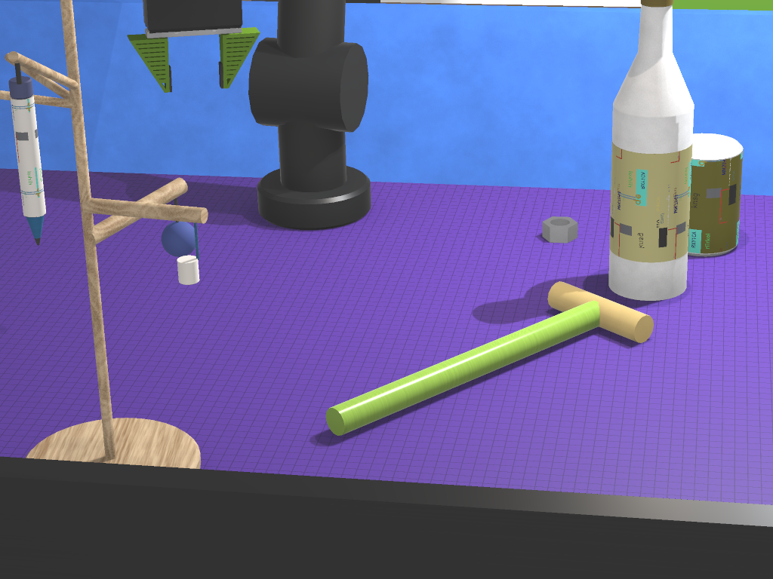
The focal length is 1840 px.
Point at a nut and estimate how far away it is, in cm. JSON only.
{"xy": [559, 229], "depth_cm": 191.4}
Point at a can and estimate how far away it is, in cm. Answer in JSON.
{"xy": [715, 194], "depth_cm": 184.5}
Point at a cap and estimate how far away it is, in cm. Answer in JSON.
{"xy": [188, 270], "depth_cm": 137.6}
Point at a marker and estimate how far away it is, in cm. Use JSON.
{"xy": [28, 154], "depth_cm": 122.5}
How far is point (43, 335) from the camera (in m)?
1.742
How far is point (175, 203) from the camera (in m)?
1.476
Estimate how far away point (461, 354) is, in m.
1.620
